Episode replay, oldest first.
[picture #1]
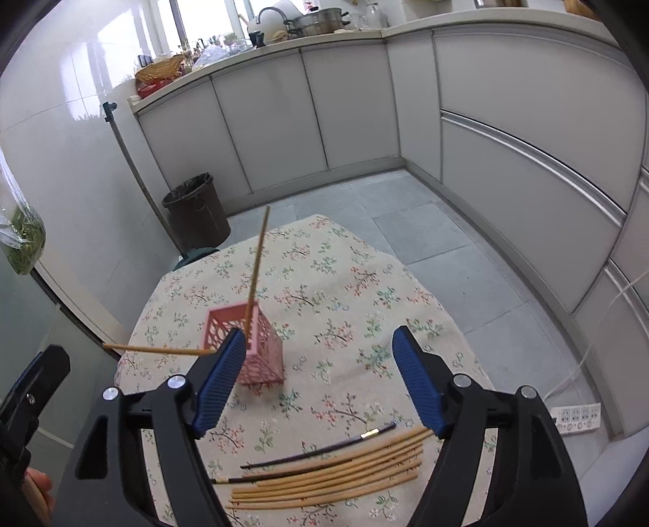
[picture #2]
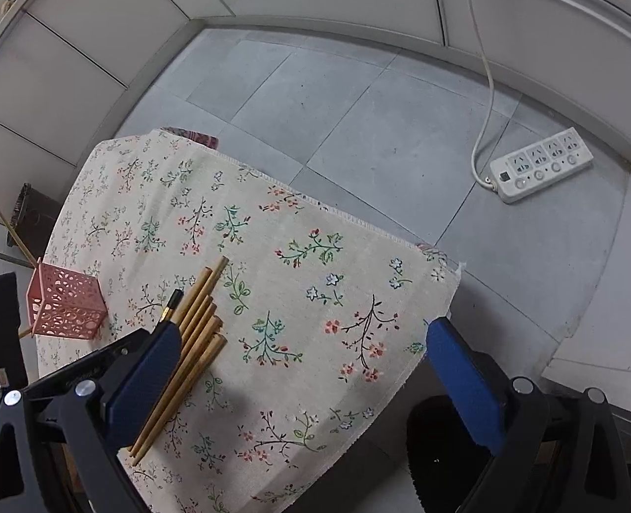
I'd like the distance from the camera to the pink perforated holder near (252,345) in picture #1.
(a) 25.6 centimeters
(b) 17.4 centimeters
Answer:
(a)
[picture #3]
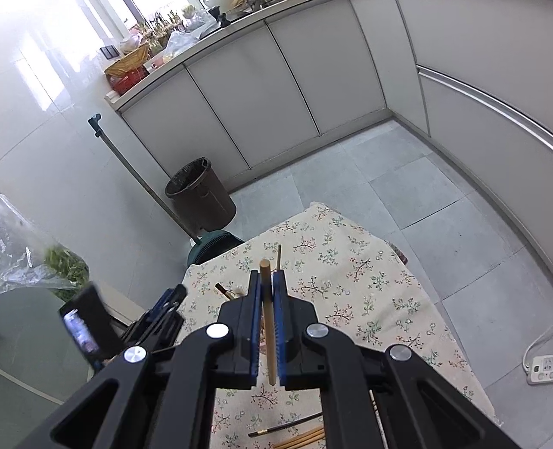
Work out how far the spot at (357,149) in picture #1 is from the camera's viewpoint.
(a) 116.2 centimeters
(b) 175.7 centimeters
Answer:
(a)
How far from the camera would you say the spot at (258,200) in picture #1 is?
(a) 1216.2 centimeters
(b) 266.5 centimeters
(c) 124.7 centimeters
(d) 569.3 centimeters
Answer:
(c)
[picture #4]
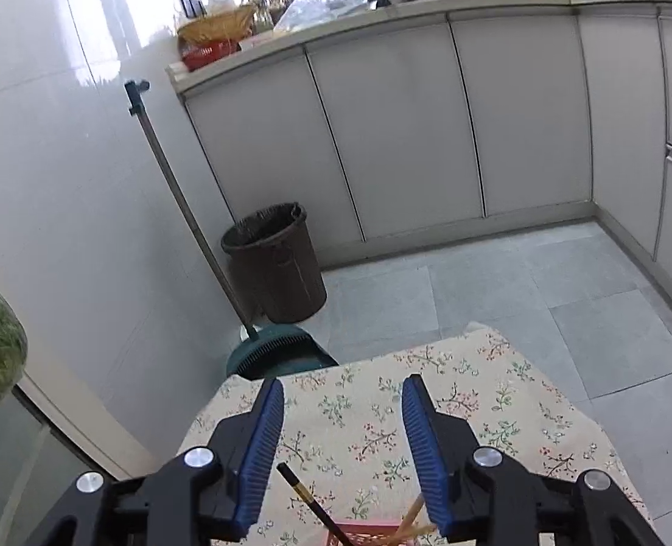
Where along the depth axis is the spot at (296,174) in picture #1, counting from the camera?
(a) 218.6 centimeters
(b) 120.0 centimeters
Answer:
(b)
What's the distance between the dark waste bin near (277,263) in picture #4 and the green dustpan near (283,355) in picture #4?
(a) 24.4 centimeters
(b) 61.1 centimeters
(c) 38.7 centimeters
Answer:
(a)
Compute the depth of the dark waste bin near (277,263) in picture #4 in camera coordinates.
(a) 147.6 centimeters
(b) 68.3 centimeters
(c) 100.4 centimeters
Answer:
(c)
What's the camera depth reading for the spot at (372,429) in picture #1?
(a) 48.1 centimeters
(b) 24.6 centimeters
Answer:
(b)
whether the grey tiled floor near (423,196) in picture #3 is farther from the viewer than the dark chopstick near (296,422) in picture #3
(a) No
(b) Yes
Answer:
(b)
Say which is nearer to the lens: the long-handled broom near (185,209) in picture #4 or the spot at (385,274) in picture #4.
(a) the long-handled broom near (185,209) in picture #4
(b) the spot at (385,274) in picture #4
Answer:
(a)
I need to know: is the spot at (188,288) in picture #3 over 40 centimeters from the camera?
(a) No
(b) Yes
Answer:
(b)
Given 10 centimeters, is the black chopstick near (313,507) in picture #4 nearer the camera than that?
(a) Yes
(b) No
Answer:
(b)
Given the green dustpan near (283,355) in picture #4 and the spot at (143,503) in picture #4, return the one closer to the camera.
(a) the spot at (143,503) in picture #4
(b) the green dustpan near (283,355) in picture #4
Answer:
(a)
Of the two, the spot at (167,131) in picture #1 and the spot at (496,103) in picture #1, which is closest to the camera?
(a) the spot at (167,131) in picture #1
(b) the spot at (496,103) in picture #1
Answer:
(b)
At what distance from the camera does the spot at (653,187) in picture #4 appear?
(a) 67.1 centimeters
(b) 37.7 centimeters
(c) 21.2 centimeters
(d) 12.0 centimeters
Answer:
(a)
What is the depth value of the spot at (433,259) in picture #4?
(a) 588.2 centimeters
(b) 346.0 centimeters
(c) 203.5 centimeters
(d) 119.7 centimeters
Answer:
(d)
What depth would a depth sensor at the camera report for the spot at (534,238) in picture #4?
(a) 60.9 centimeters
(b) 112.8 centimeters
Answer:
(b)
